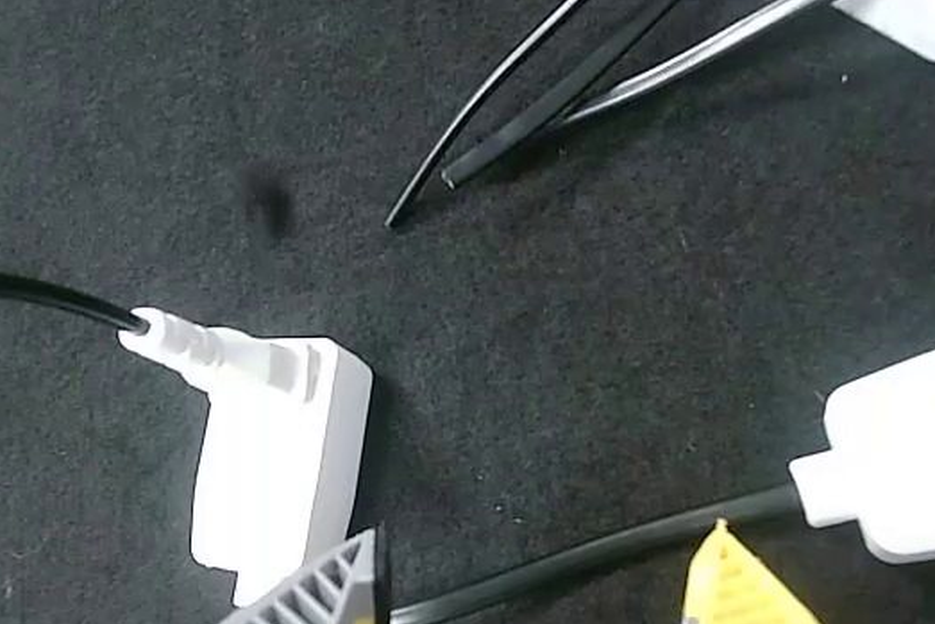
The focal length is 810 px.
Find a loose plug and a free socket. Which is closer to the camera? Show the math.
Loose plug: at (272, 467), depth ≈ 16.1 cm
Free socket: at (934, 463), depth ≈ 11.9 cm
Compare the depths: 11.9 < 16.1
Closer: free socket
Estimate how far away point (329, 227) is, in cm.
19.5
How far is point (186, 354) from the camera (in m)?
0.14
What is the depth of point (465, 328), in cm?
17.4
